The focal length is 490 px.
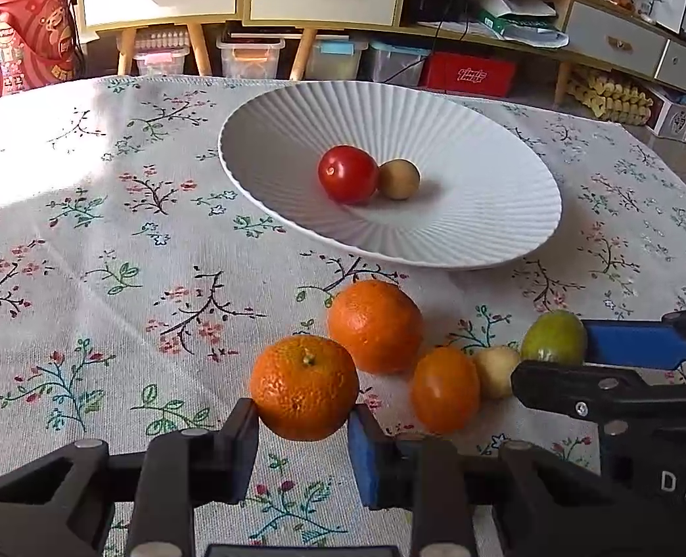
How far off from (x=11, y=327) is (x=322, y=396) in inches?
6.54

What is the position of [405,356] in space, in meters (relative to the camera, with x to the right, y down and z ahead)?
(0.027, 0.033, 0.206)

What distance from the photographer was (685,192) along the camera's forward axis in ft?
1.481

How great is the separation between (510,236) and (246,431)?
0.190 meters

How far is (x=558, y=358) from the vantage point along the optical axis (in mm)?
170

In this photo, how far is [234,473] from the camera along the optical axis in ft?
0.329

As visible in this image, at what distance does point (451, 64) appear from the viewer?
1.291 metres

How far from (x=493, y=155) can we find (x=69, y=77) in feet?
3.816

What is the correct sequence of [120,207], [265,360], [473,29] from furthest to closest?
1. [473,29]
2. [120,207]
3. [265,360]

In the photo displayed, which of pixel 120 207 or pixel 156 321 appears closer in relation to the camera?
pixel 156 321

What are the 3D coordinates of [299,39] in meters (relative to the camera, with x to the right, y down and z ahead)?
(-0.102, -0.614, 1.149)

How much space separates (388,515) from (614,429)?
97mm

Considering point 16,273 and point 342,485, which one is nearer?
point 342,485

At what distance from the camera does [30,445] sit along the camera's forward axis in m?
0.161

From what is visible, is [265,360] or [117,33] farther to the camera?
[117,33]

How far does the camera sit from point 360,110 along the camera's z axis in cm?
35.0

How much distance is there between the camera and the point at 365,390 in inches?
8.40

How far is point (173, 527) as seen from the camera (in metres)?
0.065

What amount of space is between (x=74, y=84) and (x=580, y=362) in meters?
0.432

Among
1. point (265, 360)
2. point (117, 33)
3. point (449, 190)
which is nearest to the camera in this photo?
point (265, 360)

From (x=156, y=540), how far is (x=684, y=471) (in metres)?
0.108

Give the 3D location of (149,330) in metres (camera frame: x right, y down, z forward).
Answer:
(-0.089, 0.023, 0.213)

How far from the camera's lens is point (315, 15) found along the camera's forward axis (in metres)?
1.066
